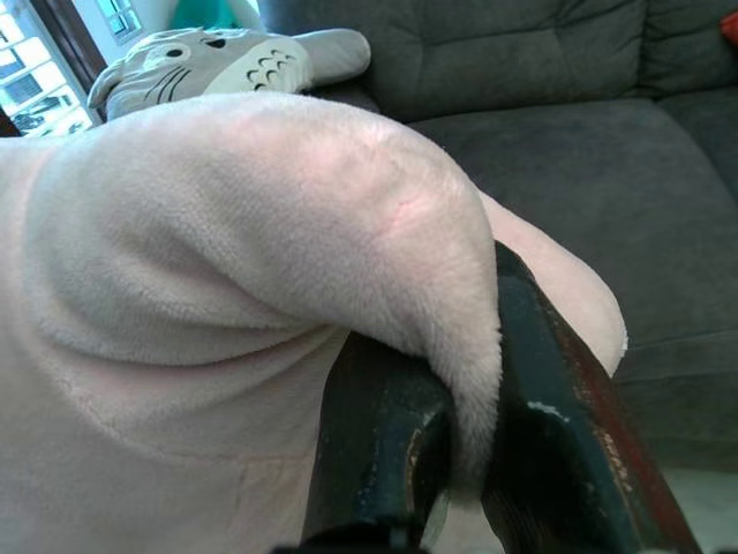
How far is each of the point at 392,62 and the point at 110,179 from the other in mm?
844

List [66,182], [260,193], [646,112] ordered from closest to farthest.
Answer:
[260,193]
[66,182]
[646,112]

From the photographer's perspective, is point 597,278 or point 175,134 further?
point 597,278

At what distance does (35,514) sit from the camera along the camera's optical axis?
0.107 m

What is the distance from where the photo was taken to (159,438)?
0.094 metres

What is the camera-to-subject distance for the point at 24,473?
0.102 m

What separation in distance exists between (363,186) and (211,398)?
2.17 inches

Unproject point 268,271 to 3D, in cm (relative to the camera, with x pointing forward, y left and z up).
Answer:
(6.4, 1.4, -0.1)

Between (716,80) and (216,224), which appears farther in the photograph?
(716,80)

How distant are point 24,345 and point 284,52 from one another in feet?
2.187

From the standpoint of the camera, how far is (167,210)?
67 millimetres

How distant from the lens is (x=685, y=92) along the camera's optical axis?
816 millimetres

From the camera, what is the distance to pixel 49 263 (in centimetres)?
8.4

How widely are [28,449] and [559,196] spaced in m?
0.590

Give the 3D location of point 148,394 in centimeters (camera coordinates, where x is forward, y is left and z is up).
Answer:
(8.9, 4.3, -2.5)

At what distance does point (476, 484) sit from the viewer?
63mm

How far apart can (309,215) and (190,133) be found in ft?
0.077

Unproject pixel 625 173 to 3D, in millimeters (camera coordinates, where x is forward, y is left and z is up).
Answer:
(601, -335, 119)

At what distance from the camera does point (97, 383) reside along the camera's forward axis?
0.294 ft

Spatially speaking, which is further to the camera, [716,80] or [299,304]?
[716,80]

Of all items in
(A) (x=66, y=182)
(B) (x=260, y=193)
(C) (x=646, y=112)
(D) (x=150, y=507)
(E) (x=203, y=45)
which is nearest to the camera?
(B) (x=260, y=193)

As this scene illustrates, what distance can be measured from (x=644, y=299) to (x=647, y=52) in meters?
0.563

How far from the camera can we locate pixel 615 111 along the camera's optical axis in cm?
78.0
